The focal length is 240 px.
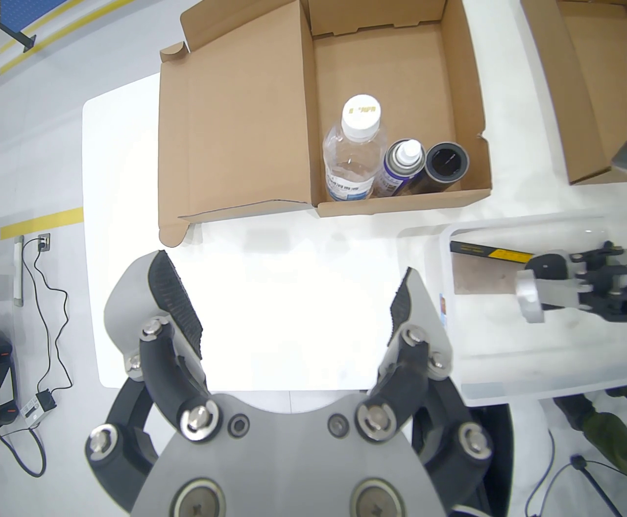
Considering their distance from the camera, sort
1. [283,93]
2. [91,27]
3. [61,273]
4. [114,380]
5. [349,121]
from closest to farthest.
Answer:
[349,121] < [283,93] < [114,380] < [61,273] < [91,27]

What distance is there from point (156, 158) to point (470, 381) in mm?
636

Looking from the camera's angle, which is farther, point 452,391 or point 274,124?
point 274,124

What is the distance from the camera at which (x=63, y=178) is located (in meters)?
1.419

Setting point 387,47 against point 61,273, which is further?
point 61,273

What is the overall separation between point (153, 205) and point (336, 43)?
41.8cm

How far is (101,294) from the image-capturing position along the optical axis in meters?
0.444

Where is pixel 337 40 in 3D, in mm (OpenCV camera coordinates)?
(67, -359, 362)

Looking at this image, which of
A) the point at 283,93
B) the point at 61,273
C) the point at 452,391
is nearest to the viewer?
the point at 452,391

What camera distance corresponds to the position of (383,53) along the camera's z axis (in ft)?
1.146

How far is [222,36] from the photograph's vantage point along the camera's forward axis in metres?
0.363

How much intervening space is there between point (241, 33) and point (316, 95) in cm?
15.5

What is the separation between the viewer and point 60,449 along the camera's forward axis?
135.5cm

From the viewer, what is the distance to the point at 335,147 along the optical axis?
0.742 ft

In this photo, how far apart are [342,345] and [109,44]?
2.317 meters

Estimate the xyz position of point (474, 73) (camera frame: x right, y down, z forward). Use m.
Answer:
(0.223, -0.236, 0.272)

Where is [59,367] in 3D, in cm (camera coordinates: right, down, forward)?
(-148.9, 66.9, 135.3)

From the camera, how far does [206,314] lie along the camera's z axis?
403 mm

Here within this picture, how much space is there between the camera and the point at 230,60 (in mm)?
355

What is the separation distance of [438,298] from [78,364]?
1.905m

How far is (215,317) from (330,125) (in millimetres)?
368

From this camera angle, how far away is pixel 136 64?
52.86 inches

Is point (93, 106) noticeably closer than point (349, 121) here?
No
